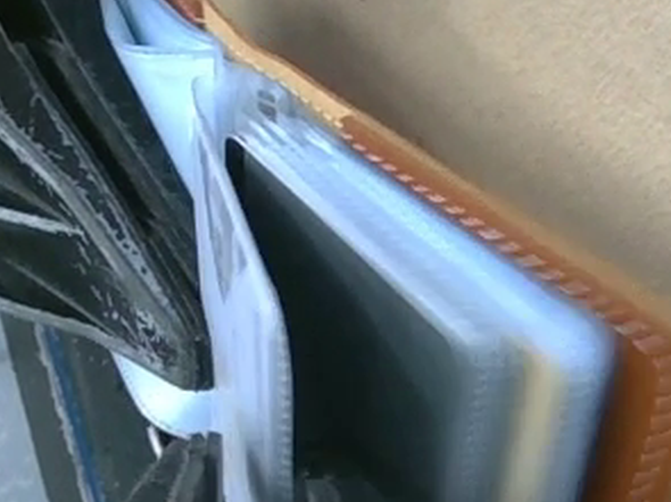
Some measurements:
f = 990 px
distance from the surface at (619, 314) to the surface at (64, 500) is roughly 35 centimeters
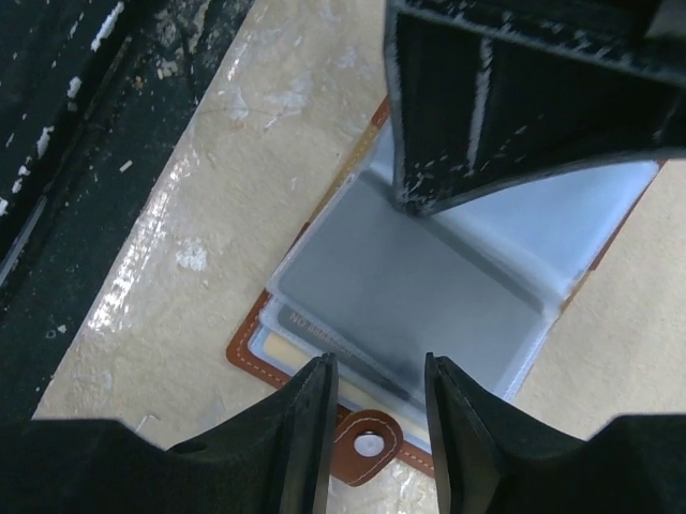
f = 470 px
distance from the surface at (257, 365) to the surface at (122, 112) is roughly 11 centimeters
